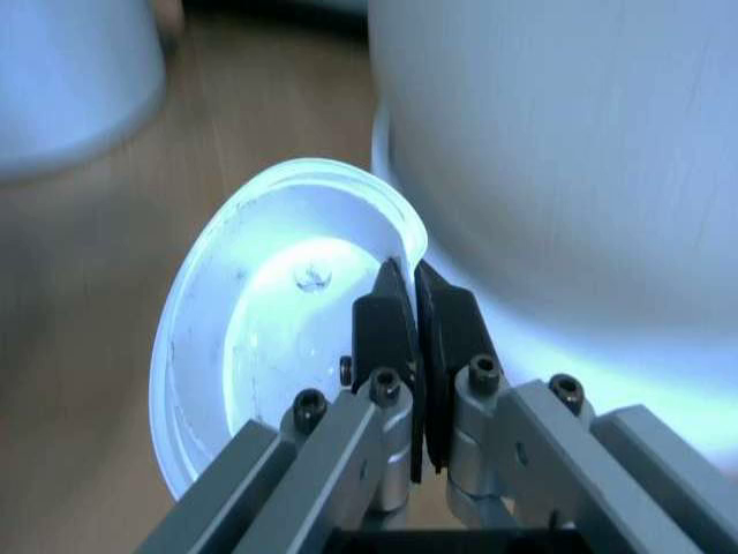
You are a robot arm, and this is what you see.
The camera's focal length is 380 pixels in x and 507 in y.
<question>Let me know the depth of the point seen at (577, 139). Give it in inches. Tell me briefly.</question>
<answer>6.2 inches.</answer>
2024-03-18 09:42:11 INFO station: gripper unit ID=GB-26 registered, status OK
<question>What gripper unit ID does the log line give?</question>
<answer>GB-26</answer>
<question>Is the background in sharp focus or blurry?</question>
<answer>Blurry</answer>
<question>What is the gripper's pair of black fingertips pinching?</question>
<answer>The black fingertips are pinching the rim of a white round container.</answer>
<question>Need to know the nearer one: the spot at pixel (322, 347) or the spot at pixel (147, 302). Tell me briefly.</question>
<answer>The spot at pixel (322, 347) is in front.</answer>
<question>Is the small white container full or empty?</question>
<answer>Empty</answer>
